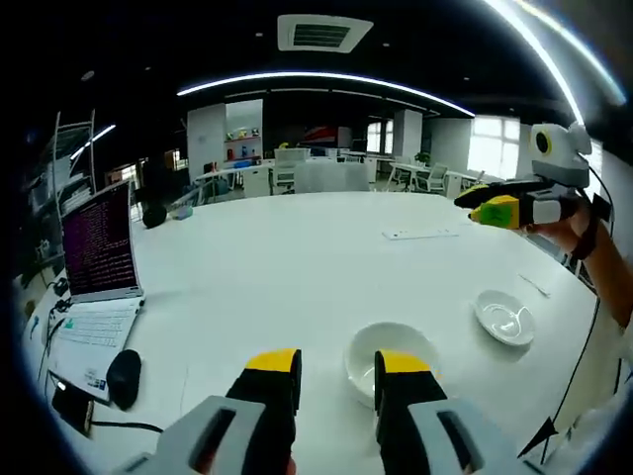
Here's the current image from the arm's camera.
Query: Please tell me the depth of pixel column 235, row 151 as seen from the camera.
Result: 124.9 in.
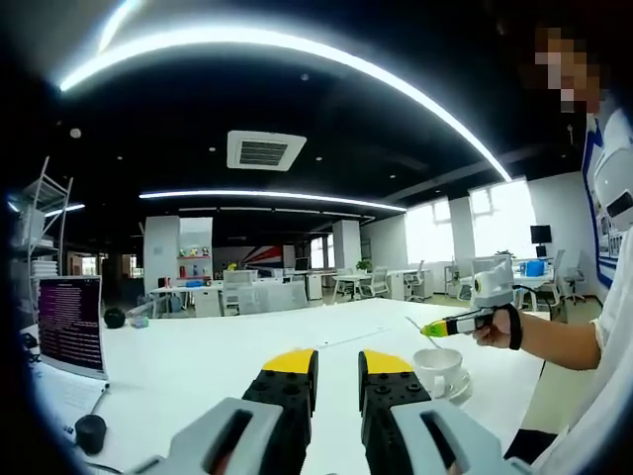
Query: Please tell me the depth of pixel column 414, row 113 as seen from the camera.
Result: 74.0 in.
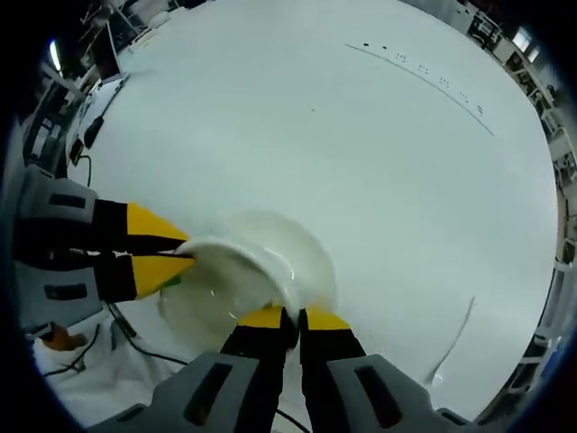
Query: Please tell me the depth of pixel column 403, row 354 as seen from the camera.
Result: 5.5 in.
